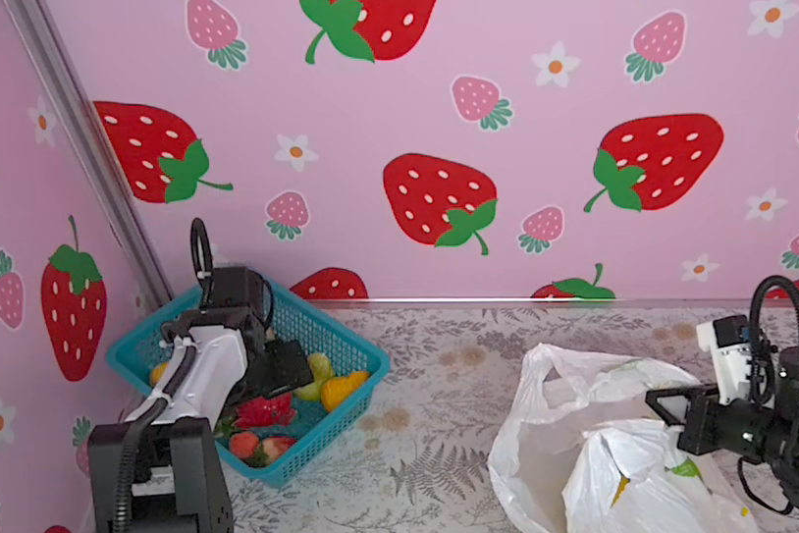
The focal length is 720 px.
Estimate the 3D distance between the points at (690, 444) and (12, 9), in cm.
93.4
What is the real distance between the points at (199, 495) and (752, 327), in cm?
54.9
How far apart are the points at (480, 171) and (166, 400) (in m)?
0.647
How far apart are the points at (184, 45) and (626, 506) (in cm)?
79.4
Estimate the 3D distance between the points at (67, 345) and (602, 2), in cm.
83.5
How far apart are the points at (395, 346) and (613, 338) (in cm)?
36.7
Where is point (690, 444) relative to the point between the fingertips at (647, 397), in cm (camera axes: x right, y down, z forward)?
2.2, 4.7, -9.4
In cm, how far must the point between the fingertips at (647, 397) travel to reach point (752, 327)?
15.8
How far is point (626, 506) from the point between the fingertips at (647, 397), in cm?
17.1
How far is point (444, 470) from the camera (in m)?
1.028
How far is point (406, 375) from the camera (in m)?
1.150
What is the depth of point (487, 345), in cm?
118.8
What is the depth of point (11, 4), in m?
0.849
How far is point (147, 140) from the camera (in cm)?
103.5
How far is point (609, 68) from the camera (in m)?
0.964
